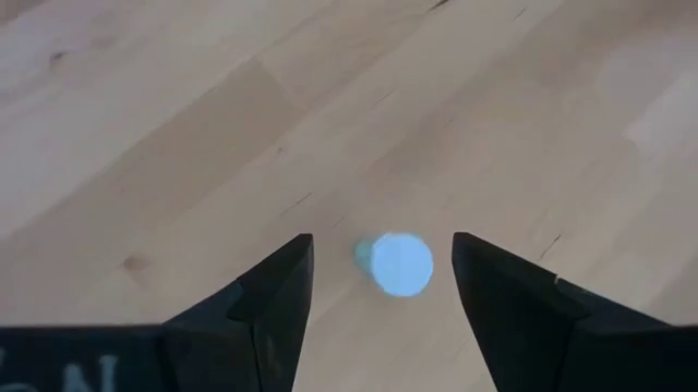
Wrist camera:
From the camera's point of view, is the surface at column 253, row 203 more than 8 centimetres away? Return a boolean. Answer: True
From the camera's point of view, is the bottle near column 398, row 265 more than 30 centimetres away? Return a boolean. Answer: False
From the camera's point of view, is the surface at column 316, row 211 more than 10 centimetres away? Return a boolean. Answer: True
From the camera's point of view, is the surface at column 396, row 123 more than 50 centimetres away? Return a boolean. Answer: False
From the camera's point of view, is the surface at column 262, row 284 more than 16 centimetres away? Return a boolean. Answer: False
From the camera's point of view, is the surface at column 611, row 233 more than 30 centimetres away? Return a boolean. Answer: False
